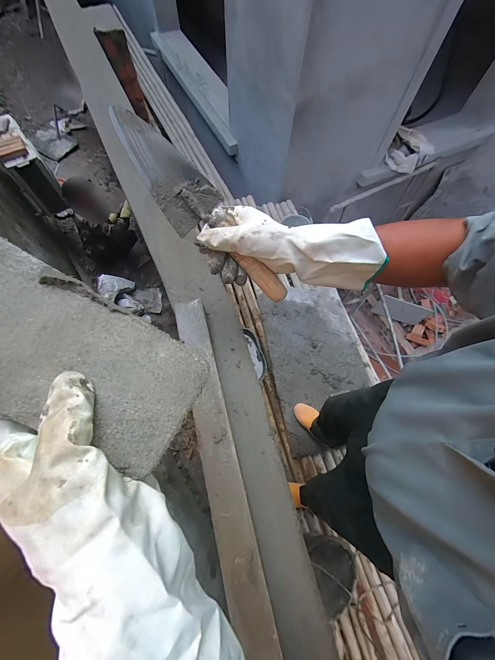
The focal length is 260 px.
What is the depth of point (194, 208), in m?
0.338
